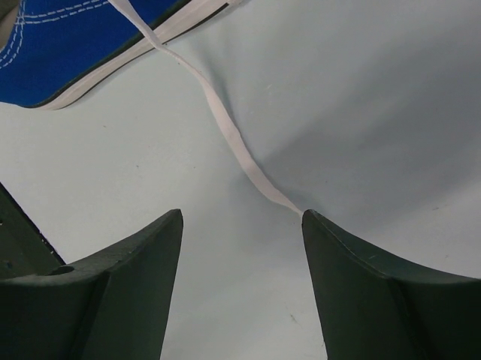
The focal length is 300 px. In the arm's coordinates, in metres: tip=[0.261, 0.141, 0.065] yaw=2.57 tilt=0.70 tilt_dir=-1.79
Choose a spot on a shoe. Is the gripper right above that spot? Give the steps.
Shoe: at (65, 44)
Spot straight below the gripper: (263, 189)
Error right in the picture ≈ -0.097 m
Error up in the picture ≈ 0.086 m
Picture right, in the arm's axes = (cos(yaw), sin(yaw)) = (cos(2.57), sin(2.57)) = (-0.841, 0.541)
Picture up, in the arm's axes = (-sin(yaw), cos(yaw)) = (-0.541, -0.841)
Move = error right * picture right + error up * picture up = -0.097 * (-0.841, 0.541) + 0.086 * (-0.541, -0.841) = (0.035, -0.125) m
New position = tip + move = (0.261, 0.141) + (0.035, -0.125) = (0.296, 0.016) m
Distance to move = sqrt(0.035^2 + (-0.125)^2) = 0.130 m
Lined up (within 0.02 m)? 0.130 >= 0.02, so no
